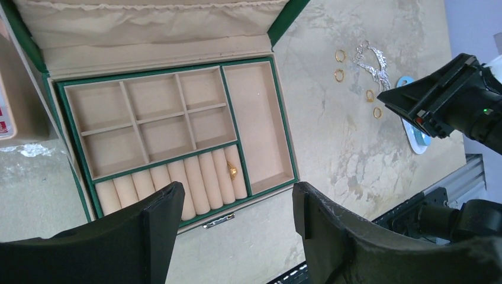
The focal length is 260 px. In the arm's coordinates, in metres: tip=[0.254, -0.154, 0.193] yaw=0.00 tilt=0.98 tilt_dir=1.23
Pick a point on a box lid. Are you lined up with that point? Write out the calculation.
Box lid: at (86, 38)
Going straight down, the gripper lands at: (190, 175)
Gap right in the picture: about -0.093 m
Gap up in the picture: about 0.113 m
Picture right, in the arm's axes = (cos(yaw), sin(yaw)) = (cos(0.00), sin(0.00)) = (1.000, 0.000)
Picture up, in the arm's axes = (-sin(yaw), cos(yaw)) = (0.000, 1.000)
Move = gap right * picture right + gap up * picture up = -0.093 * (1.000, 0.000) + 0.113 * (0.000, 1.000) = (-0.093, 0.113) m
Target = tip + move = (0.254, -0.154) + (-0.093, 0.113) = (0.161, -0.041) m
Length of the move = sqrt((-0.093)^2 + 0.113^2) = 0.146 m
Lined up (within 0.02 m)? 0.146 >= 0.02, so no
